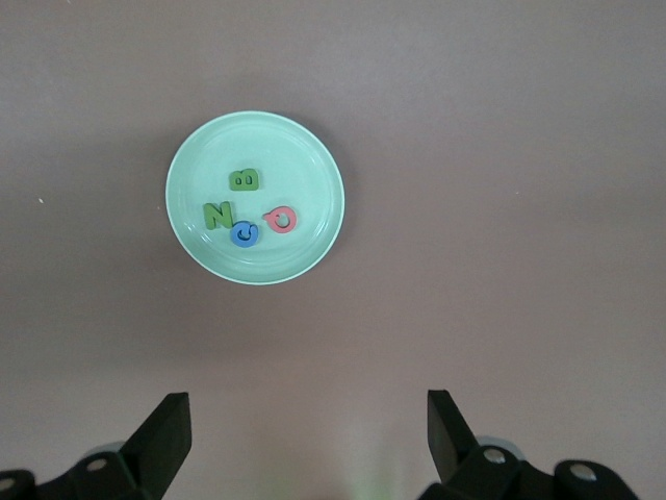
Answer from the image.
The pale mint-green plate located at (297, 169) sits 33.2 centimetres from the gripper's fingertips.
